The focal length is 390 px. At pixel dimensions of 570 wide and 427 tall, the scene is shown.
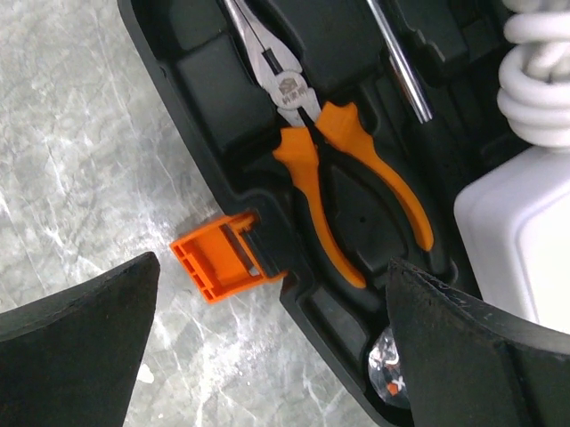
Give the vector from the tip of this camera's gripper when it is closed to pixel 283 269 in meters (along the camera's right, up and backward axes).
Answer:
(0.005, -0.005, -0.012)

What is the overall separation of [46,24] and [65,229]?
0.299 ft

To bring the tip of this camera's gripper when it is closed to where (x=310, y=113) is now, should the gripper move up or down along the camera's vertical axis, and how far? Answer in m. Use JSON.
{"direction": "up", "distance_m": 0.059}

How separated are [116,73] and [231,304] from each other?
123 millimetres

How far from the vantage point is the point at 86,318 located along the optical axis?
0.095 m

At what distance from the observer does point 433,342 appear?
0.098 metres

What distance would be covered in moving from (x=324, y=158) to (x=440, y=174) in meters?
0.051

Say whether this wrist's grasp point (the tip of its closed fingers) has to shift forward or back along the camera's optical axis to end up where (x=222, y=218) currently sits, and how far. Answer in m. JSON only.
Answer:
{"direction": "forward", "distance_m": 0.023}

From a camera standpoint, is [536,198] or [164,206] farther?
[164,206]

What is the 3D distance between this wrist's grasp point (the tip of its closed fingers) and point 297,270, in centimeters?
1.8

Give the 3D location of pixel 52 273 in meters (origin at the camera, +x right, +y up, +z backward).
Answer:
(-0.115, -0.030, -0.189)

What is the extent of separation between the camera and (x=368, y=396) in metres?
0.180

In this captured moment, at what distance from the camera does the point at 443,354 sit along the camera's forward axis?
3.59 inches

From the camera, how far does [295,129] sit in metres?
0.158

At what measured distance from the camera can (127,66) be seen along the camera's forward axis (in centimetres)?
17.1

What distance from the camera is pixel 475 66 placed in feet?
0.545

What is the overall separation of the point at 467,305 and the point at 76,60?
0.592 feet

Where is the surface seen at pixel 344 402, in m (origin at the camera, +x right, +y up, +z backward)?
(0.034, -0.108, -0.217)

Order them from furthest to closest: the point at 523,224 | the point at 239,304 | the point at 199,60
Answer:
1. the point at 239,304
2. the point at 199,60
3. the point at 523,224

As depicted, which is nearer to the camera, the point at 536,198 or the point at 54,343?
the point at 54,343

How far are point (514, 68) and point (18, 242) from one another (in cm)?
21.6

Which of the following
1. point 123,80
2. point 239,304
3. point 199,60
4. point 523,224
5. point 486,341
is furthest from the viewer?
point 239,304

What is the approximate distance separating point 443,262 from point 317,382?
9.8cm

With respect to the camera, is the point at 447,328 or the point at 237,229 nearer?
the point at 447,328

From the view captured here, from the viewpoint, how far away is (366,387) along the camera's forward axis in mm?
180

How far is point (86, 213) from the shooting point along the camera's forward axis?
0.603 feet

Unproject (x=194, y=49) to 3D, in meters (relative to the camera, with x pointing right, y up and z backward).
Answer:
(-0.035, 0.063, -0.148)
